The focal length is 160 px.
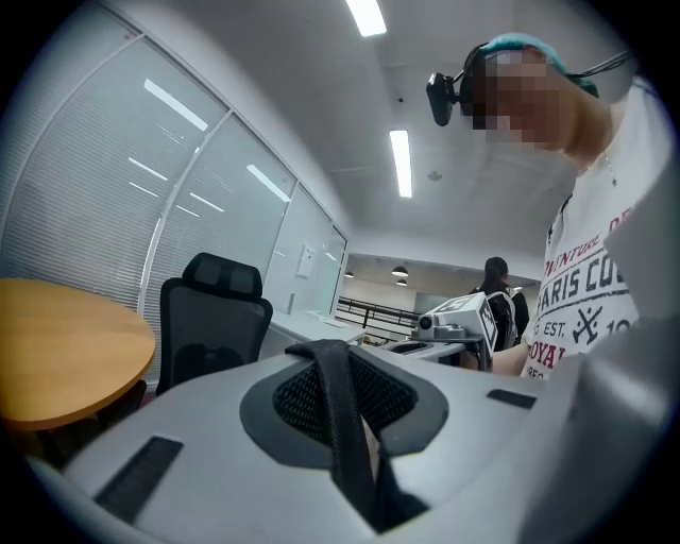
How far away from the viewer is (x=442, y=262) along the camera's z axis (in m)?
2.97

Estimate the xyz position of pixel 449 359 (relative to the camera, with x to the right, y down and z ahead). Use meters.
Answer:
(0.118, 0.096, 0.139)

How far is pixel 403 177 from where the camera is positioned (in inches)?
77.68

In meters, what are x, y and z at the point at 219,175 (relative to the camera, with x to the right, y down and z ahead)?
(-0.969, -0.757, 1.001)

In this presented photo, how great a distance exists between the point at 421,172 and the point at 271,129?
2514 millimetres

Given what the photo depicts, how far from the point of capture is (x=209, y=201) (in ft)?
3.23

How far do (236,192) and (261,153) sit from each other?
52.9cm

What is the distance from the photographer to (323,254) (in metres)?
2.73

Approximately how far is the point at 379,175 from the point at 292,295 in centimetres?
249.8

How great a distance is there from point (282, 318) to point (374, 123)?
2777 mm

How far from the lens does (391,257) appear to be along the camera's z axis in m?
3.37

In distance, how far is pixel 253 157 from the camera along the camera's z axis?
124.3cm

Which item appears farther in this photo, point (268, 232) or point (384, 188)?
point (384, 188)

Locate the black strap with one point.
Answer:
(342, 425)

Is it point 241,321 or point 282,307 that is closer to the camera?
point 241,321

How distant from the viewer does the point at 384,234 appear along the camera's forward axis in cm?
349.3

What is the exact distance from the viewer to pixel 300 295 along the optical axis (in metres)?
2.27
